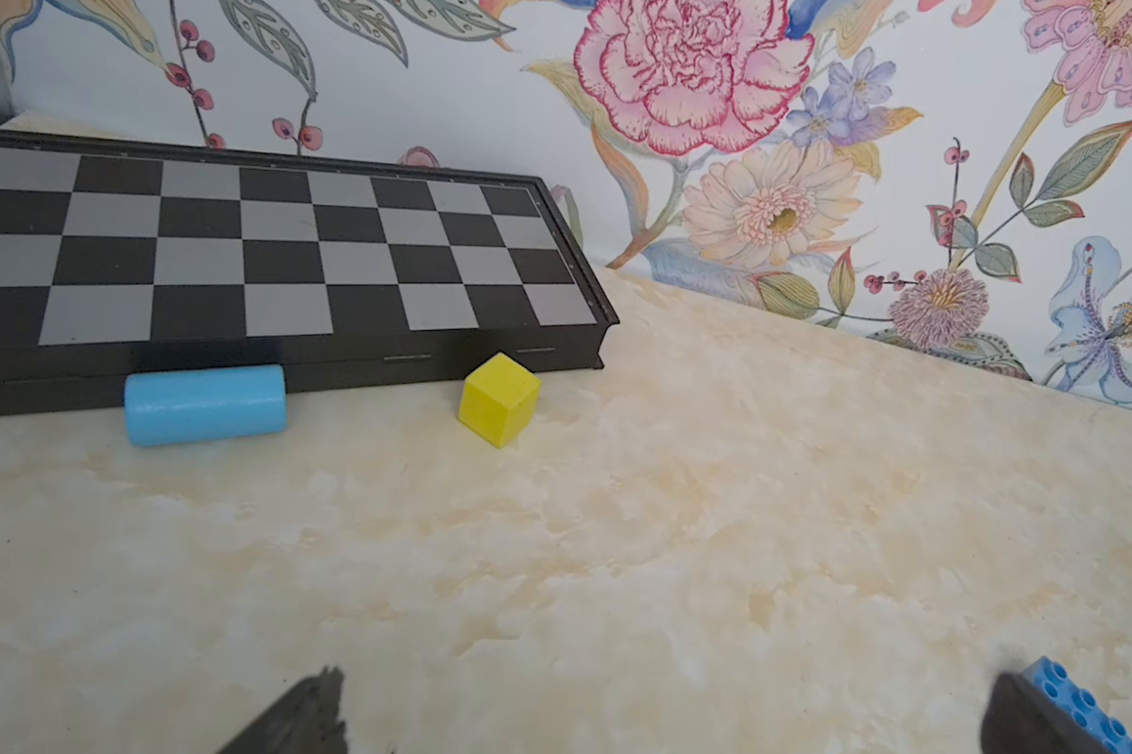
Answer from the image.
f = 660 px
Q: is the blue cylinder over 1.3 centimetres wide
A) No
B) Yes
A: B
Q: Depth-wise, which is further back, the blue cylinder or the chessboard?
A) the chessboard
B) the blue cylinder
A: A
Q: Distance between the blue cylinder at pixel (204, 404) and the yellow cube at pixel (500, 398) please
A) 26.4 centimetres
B) 12.5 centimetres
A: B
